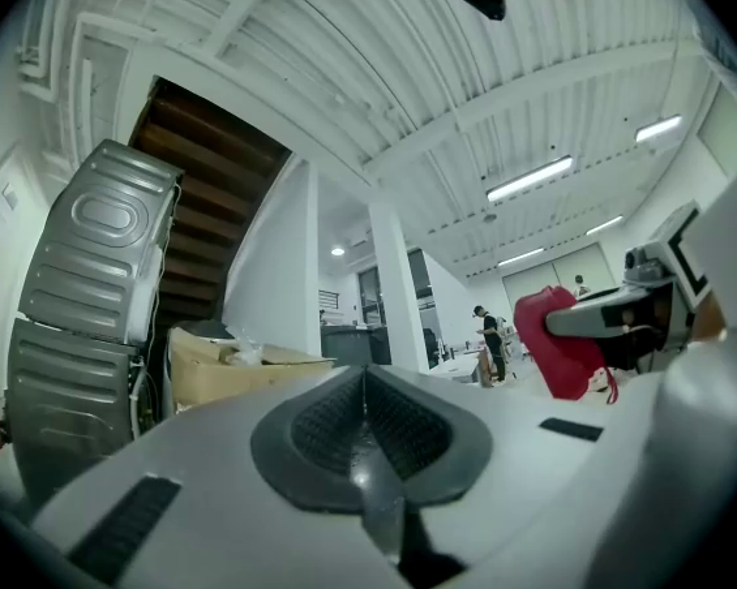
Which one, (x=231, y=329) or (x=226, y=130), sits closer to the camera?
(x=231, y=329)

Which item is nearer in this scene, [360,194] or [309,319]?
[309,319]

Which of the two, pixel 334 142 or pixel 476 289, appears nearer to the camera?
pixel 334 142

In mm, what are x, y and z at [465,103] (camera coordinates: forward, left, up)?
(1166, -882, 1661)

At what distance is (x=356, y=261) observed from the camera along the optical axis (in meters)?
3.70

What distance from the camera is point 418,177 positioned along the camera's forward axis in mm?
2086

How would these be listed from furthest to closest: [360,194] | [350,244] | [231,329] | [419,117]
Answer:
[350,244] > [360,194] > [419,117] > [231,329]

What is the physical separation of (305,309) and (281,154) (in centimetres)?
145.1

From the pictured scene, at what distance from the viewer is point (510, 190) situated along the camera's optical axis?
1884mm

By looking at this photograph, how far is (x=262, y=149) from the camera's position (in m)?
1.28

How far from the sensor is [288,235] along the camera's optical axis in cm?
137.2

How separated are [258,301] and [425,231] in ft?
9.37

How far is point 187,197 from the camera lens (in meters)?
1.18

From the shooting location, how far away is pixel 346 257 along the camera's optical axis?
145.21 inches

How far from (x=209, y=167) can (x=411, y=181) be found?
2131 mm

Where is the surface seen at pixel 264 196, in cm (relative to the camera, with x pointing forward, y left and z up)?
(156.3, 98.1, 90.7)

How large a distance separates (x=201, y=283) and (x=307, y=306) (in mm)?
1718

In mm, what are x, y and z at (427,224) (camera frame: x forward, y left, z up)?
(3072, -986, 1151)

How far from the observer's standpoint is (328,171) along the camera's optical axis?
61.17 inches

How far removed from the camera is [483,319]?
386.0 centimetres

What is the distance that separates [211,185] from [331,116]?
1222 millimetres

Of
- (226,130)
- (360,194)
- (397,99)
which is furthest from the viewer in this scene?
(360,194)

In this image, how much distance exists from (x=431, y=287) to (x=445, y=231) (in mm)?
1220
